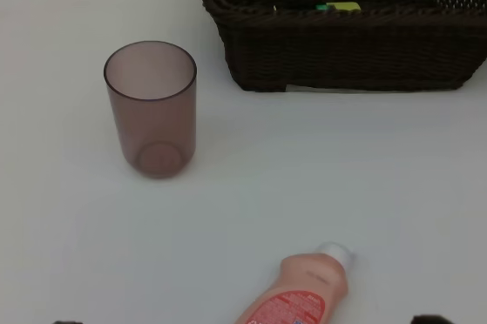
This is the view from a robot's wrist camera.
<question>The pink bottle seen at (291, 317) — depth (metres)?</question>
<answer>0.362 metres</answer>
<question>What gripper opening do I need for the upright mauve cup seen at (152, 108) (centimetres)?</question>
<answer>6.4 centimetres</answer>
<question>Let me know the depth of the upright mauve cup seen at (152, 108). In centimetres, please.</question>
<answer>38.4 centimetres</answer>
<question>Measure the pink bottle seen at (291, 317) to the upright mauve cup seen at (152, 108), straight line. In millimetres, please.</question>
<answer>179 millimetres</answer>
